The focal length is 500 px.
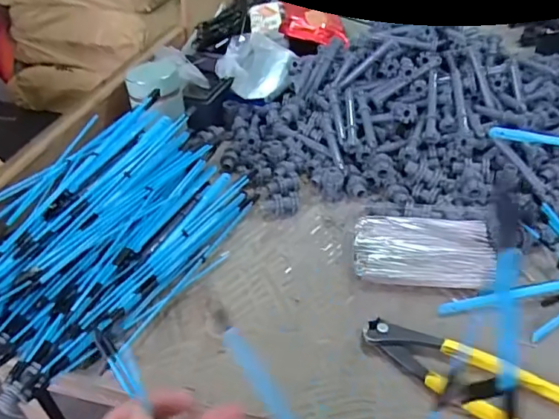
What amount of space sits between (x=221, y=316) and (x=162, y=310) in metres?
0.06

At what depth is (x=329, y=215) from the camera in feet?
1.83

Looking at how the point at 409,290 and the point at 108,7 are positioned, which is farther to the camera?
the point at 108,7

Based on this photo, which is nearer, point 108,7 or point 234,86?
point 234,86

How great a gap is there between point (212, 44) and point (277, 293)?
1.557 feet

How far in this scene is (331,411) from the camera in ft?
1.26

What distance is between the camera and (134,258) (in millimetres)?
465

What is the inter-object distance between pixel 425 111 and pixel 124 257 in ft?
1.27

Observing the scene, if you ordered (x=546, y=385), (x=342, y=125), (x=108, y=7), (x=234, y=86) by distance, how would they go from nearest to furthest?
(x=546, y=385), (x=342, y=125), (x=234, y=86), (x=108, y=7)

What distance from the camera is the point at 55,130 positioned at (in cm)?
52.7

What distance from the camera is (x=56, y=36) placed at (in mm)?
2006

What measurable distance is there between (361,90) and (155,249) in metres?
0.33

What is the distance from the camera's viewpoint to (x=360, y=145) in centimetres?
59.6

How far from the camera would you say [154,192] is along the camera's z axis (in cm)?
49.7

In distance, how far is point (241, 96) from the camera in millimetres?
674

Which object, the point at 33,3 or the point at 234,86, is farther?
the point at 33,3

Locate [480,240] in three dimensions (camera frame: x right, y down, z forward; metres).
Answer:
(0.196, 0.030, 0.497)

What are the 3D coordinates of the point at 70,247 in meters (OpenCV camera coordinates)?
(-0.183, 0.033, 0.436)

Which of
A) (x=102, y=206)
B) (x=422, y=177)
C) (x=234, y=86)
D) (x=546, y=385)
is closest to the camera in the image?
(x=546, y=385)

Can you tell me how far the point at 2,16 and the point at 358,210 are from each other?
6.728 ft

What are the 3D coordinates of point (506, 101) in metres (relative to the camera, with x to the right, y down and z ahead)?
(0.271, -0.129, 0.609)

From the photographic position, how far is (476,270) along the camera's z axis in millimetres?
472

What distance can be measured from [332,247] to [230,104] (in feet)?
0.92
